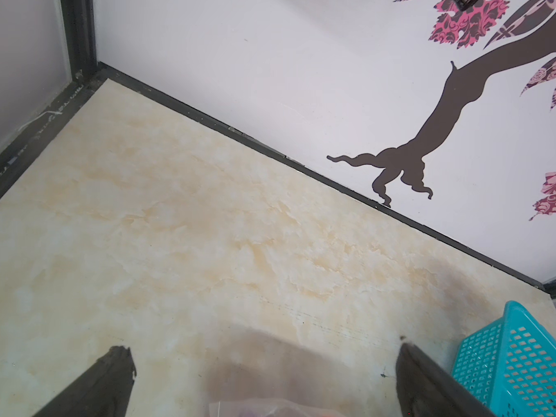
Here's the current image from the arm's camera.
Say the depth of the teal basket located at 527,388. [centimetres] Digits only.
49

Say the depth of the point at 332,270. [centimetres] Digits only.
46

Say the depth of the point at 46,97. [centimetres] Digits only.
40

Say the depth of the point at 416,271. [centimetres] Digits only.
55

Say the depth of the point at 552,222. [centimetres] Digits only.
64

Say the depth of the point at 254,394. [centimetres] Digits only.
32

